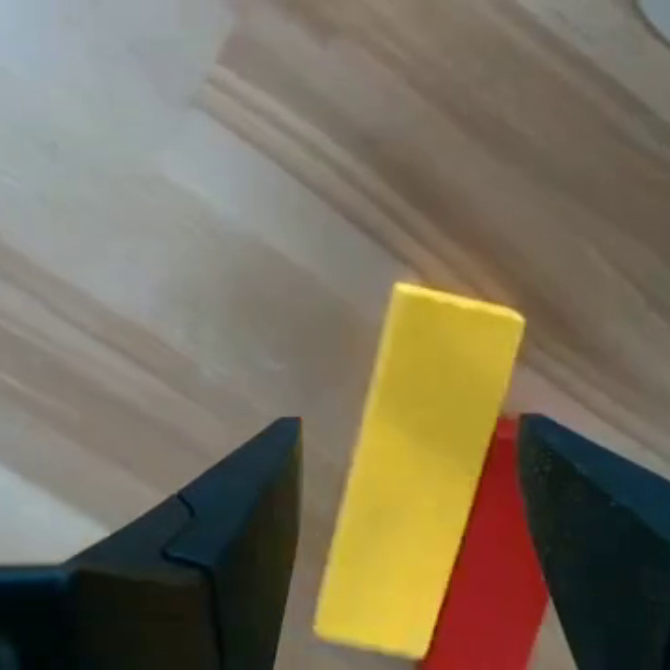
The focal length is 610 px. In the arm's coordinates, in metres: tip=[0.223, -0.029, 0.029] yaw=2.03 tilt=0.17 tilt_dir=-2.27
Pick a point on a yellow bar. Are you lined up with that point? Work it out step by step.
Yellow bar: at (427, 438)
Going straight down, the gripper lands at: (415, 388)
Error right in the picture: about 0.003 m
Error up in the picture: about -0.013 m
Picture right, in the arm's axes = (cos(yaw), sin(yaw)) = (cos(2.03), sin(2.03)) = (-0.443, 0.896)
Picture up, in the arm's axes = (-sin(yaw), cos(yaw)) = (-0.896, -0.443)
Move = error right * picture right + error up * picture up = 0.003 * (-0.443, 0.896) + (-0.013) * (-0.896, -0.443) = (0.010, 0.008) m
Target = tip + move = (0.223, -0.029) + (0.010, 0.008) = (0.233, -0.021) m
Length of the move = sqrt(0.010^2 + 0.008^2) = 0.013 m
Lined up (within 0.02 m)? 0.013 < 0.02, so yes
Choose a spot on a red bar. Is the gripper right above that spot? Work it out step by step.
Red bar: at (497, 559)
Going straight down, the gripper lands at: (415, 388)
Error right in the picture: about 0.022 m
Error up in the picture: about -0.044 m
Picture right, in the arm's axes = (cos(yaw), sin(yaw)) = (cos(2.03), sin(2.03)) = (-0.443, 0.896)
Picture up, in the arm's axes = (-sin(yaw), cos(yaw)) = (-0.896, -0.443)
Move = error right * picture right + error up * picture up = 0.022 * (-0.443, 0.896) + (-0.044) * (-0.896, -0.443) = (0.030, 0.039) m
Target = tip + move = (0.223, -0.029) + (0.030, 0.039) = (0.253, 0.010) m
Length of the move = sqrt(0.030^2 + 0.039^2) = 0.049 m
Lined up (within 0.02 m)? 0.049 >= 0.02, so no
